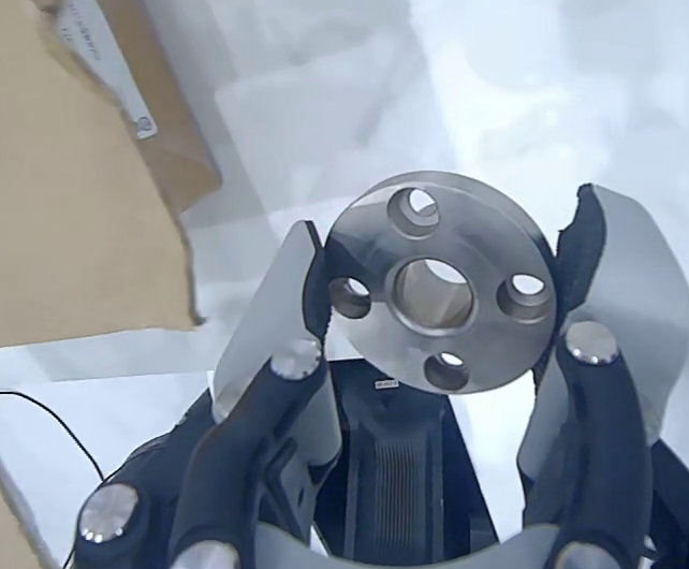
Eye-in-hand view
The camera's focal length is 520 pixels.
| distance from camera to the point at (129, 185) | 12 centimeters |
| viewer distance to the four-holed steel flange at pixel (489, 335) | 12 centimeters |
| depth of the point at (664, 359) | 8 centimeters |
